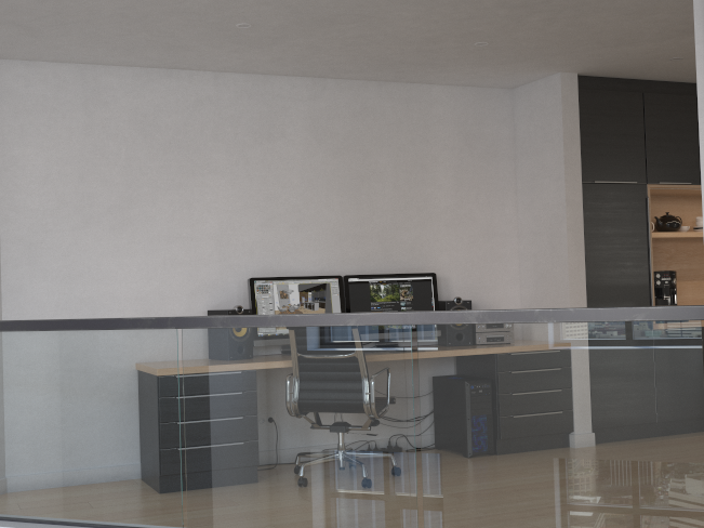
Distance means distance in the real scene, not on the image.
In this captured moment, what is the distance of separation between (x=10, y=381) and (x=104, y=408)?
512mm

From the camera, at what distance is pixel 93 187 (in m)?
6.14

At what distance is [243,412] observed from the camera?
12.7 ft

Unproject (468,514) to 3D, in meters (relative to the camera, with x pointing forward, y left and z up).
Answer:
(3.54, -0.43, -0.92)

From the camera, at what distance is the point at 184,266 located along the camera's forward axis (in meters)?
6.37

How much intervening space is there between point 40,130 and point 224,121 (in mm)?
1227

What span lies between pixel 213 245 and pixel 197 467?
8.97 feet

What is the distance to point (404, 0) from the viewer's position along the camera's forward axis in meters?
5.08

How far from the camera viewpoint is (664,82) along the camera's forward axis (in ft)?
24.5

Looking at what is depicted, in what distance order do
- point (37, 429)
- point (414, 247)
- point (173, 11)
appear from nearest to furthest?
point (37, 429)
point (173, 11)
point (414, 247)

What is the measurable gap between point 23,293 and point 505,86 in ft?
12.7

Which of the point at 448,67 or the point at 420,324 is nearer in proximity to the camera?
the point at 420,324

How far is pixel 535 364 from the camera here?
3.47 meters

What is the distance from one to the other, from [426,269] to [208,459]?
352 cm

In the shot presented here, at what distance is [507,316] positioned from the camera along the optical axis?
3.48 metres

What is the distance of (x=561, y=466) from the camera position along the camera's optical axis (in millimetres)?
3428

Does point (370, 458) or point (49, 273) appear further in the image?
point (49, 273)

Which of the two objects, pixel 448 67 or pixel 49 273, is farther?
pixel 448 67

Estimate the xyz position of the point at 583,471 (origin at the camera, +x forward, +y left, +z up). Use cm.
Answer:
(340, -81, -73)

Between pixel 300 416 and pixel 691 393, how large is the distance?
1.44 meters

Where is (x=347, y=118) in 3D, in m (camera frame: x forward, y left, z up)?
(6.92, 0.03, 1.05)

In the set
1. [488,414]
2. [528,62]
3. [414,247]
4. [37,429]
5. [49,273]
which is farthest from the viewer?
[414,247]

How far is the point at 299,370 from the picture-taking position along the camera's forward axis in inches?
149
